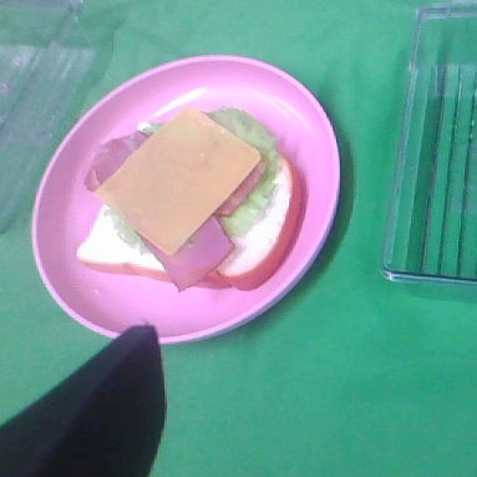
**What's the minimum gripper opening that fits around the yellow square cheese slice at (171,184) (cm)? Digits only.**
8.6

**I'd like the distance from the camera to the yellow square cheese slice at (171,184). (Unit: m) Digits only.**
0.401

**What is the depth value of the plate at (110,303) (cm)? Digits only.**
39.7

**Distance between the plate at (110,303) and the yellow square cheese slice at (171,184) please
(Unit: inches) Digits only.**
3.3

